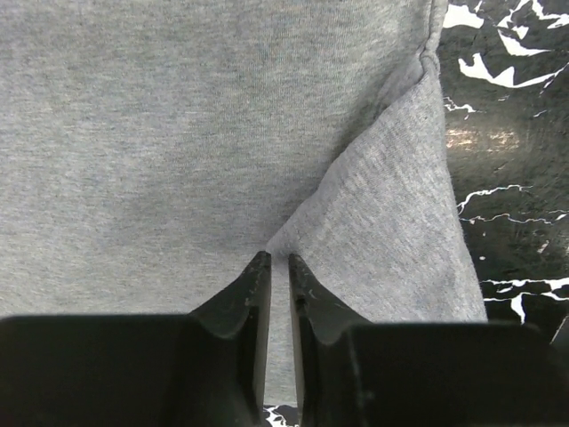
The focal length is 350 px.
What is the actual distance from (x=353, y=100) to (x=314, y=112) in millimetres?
16

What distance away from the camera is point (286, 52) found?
129 mm

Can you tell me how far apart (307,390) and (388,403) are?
0.043 m

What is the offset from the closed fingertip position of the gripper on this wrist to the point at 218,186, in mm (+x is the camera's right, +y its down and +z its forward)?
(-29, -33, 10)

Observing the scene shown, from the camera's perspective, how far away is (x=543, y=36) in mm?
118

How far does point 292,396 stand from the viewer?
220 mm

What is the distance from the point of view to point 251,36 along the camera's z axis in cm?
12.7

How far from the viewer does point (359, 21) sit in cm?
12.1

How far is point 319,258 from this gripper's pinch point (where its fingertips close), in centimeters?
2.2

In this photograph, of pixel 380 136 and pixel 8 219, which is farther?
pixel 8 219

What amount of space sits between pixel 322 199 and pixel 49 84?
0.409ft

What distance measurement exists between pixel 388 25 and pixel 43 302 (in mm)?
239

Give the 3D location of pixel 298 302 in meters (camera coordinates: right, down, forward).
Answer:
(0.003, 0.023, 0.094)

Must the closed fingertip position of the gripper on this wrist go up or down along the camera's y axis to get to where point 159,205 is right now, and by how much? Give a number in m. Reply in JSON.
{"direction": "up", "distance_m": 0.025}

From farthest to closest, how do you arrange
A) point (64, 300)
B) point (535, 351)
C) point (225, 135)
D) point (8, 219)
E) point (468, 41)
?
point (64, 300) > point (8, 219) > point (225, 135) > point (468, 41) > point (535, 351)

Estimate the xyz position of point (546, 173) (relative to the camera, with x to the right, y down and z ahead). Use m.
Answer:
(0.107, -0.018, 0.140)

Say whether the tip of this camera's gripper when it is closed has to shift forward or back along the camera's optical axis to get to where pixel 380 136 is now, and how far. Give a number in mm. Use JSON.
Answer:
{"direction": "back", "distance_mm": 23}

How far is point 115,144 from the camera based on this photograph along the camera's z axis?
15.5cm

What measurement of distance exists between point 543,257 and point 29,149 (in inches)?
9.65

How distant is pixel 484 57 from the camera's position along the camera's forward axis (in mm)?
123

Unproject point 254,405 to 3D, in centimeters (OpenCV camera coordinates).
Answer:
(-0.7, 4.5, 8.2)

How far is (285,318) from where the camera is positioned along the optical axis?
196 mm

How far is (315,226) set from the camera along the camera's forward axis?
153 millimetres

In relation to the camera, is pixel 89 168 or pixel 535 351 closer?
pixel 535 351

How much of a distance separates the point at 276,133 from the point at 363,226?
0.053 metres

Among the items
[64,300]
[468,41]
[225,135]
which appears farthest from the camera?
[64,300]

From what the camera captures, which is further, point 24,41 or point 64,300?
point 64,300
